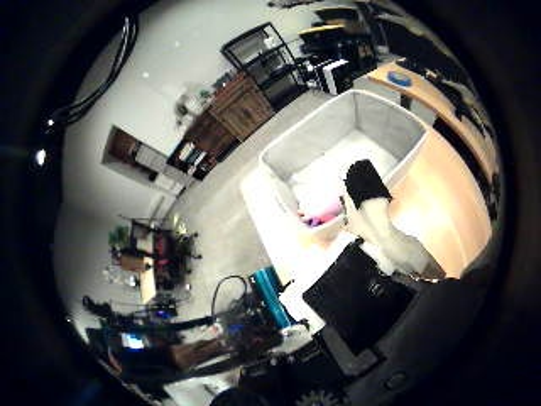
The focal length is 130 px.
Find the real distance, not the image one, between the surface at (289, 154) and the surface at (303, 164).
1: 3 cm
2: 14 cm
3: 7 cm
3

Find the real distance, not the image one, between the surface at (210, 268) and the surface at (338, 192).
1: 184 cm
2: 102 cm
1

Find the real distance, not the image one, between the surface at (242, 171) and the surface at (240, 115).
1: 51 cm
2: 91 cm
2

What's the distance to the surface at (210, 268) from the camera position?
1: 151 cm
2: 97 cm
1

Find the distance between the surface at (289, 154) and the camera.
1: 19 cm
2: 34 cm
2

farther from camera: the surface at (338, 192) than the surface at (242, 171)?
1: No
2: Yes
1

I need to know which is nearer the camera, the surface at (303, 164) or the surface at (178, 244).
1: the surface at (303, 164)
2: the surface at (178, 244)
1

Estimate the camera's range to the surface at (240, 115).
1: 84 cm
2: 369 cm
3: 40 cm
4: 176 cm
4

